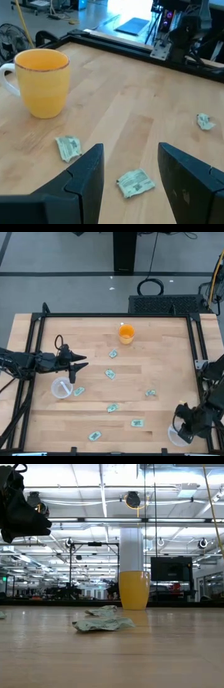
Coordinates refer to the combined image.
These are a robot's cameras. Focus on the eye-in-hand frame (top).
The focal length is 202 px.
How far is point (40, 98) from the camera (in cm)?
32.6
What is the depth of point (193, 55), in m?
0.62
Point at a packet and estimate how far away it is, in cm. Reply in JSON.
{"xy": [135, 183], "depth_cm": 27.8}
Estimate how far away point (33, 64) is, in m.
0.35
